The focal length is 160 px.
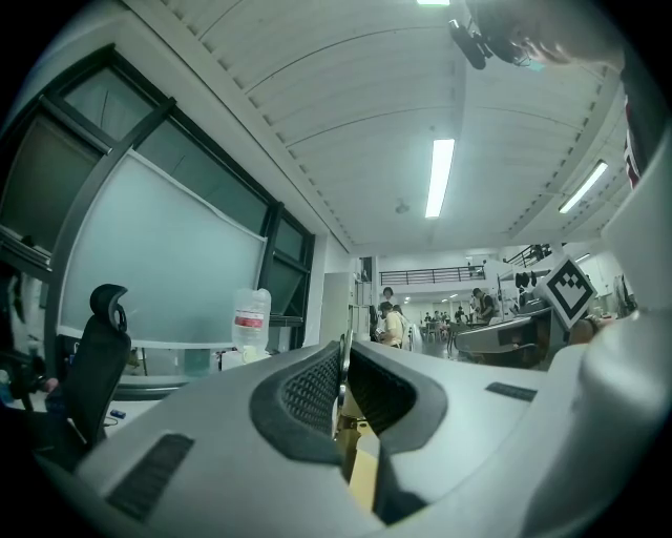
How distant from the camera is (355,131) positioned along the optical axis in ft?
4.269

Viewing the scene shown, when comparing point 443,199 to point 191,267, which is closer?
point 191,267

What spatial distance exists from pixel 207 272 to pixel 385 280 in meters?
4.856

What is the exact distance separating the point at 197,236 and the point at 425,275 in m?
5.556

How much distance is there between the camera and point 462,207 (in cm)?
209.6

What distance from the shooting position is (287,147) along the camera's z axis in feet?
4.895

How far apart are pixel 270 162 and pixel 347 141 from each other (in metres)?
0.834

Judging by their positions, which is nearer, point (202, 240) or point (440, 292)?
point (202, 240)

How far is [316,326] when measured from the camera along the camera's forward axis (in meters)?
2.226

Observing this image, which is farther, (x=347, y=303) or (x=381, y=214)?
(x=381, y=214)

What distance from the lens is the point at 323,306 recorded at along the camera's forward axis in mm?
2303

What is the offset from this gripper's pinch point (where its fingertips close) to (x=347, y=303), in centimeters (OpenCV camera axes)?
(11.1, 46.4, 208.6)

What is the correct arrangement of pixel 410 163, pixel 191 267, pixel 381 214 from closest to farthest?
pixel 191 267 → pixel 410 163 → pixel 381 214

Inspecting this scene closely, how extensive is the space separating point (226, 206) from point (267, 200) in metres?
0.562

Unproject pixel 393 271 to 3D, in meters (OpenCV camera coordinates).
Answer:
(1.819, 0.173, 5.120)

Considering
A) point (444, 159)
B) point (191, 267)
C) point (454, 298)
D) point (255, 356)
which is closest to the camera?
point (255, 356)

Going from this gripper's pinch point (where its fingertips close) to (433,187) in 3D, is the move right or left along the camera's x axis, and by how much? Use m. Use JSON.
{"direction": "right", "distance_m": 1.015}

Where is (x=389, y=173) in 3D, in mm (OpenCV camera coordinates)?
(630, -1159, 1774)

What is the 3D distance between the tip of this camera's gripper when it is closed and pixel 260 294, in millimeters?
1079

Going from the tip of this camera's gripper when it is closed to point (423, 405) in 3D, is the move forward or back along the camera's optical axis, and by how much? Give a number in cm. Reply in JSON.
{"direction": "back", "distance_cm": 5.4}

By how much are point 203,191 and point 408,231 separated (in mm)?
3270

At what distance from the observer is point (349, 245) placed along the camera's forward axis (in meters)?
3.573

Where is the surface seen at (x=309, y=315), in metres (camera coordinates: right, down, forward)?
(-0.443, 0.747, 2.318)

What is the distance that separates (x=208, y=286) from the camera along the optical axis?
44.65 inches

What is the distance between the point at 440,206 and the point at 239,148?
2332 mm

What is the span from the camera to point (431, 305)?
14.980 feet

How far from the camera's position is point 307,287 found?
96.86 inches
